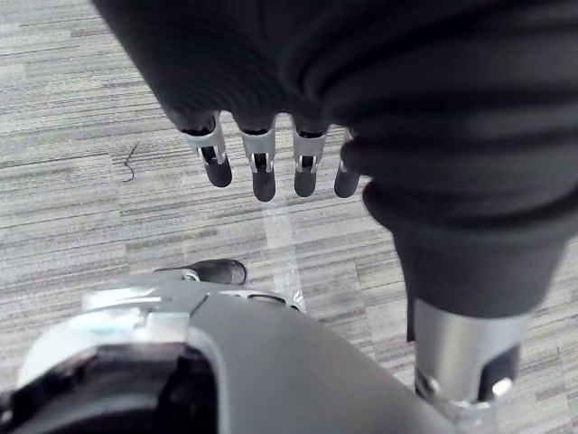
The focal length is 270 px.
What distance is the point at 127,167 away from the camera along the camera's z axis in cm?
52.8

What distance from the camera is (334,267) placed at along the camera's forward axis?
0.60m

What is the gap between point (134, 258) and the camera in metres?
0.52

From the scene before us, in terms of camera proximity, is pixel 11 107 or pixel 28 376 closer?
pixel 28 376

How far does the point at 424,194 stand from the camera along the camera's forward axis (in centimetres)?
5.8

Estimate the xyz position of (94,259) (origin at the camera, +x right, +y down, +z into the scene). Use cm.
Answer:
(-37.7, 6.4, 51.2)

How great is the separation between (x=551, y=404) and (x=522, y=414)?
95mm

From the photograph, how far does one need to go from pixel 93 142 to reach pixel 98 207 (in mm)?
125

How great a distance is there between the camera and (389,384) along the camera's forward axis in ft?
0.29

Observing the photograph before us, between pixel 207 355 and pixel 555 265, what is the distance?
10.3 cm

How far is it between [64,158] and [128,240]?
0.635 feet

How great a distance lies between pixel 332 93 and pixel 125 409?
11.8 centimetres

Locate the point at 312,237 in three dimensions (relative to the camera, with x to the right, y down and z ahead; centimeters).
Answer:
(3.4, 2.6, 59.1)

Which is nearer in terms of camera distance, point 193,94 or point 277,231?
point 193,94

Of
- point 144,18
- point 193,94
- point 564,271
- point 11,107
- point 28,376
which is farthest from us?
point 564,271

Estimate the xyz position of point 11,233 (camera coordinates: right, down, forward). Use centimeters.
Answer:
(-52.2, 1.5, 49.6)

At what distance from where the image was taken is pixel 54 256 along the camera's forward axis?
0.50 meters

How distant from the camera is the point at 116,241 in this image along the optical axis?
0.52 m

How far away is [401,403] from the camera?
0.261 ft

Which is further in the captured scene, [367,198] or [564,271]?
[564,271]

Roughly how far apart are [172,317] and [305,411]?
0.227 ft

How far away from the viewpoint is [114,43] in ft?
1.78

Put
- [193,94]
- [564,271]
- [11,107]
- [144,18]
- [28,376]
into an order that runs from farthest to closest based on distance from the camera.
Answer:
[564,271], [11,107], [28,376], [193,94], [144,18]
